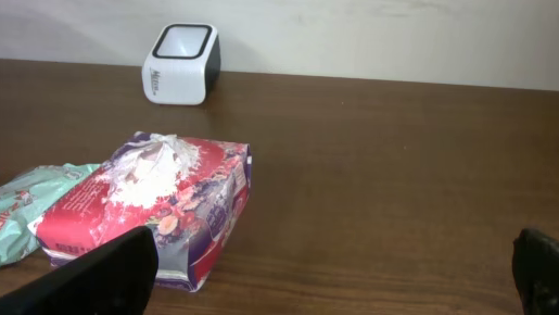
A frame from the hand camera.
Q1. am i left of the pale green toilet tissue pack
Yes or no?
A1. no

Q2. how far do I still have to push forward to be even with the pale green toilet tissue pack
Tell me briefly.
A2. The pale green toilet tissue pack is 6.4 inches ahead.

